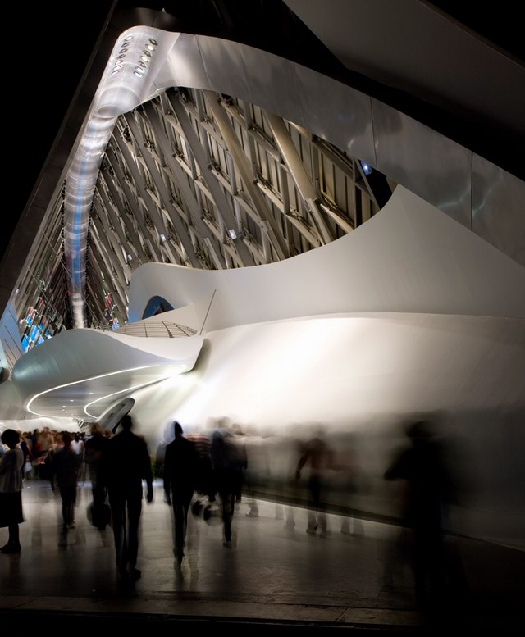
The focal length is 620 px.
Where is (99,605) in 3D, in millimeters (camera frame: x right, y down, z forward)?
(-1013, 1786, 3879)

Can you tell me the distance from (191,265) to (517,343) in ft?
69.2

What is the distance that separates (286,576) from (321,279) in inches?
291

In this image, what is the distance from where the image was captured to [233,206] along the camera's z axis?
20047 mm

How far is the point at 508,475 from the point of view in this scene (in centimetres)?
567

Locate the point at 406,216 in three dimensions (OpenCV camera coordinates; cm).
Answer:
(194, -138, 840)

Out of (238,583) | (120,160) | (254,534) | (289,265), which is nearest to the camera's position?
(238,583)

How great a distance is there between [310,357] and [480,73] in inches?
263

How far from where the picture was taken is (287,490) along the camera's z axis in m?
9.64

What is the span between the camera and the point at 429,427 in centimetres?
470

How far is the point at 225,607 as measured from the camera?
3674 mm

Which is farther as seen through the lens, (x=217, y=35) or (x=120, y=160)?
(x=120, y=160)

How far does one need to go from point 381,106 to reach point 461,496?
3.64m

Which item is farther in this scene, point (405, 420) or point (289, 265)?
point (289, 265)

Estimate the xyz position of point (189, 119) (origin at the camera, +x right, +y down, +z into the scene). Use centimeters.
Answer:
(-227, -623, 1950)

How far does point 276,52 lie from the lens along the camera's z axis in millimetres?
7238

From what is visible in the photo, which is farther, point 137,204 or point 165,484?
point 137,204

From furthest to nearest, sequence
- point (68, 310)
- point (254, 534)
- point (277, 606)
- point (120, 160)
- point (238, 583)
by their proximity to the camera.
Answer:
point (68, 310) > point (120, 160) > point (254, 534) > point (238, 583) > point (277, 606)

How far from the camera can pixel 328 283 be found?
37.3ft

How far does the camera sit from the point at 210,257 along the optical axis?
24.6 m

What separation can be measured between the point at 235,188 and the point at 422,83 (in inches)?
536

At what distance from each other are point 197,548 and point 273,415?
425cm

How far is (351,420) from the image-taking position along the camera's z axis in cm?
830
